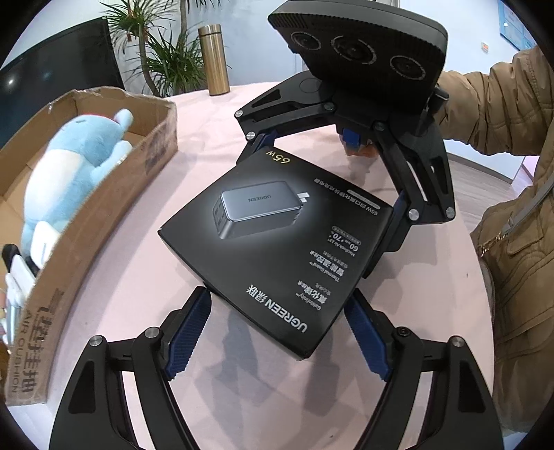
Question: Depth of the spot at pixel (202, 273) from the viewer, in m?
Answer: It's about 0.093 meters away.

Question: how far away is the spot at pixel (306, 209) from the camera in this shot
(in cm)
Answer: Roughly 11.1 centimeters from the viewpoint.

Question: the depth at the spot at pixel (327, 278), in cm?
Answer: Its depth is about 9.2 centimeters.

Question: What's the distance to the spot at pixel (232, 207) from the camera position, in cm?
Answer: Roughly 10.0 centimeters from the viewpoint.

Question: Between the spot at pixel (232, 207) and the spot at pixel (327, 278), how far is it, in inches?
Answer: Just about 2.2 inches.

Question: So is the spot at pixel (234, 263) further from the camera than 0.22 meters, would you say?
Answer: no

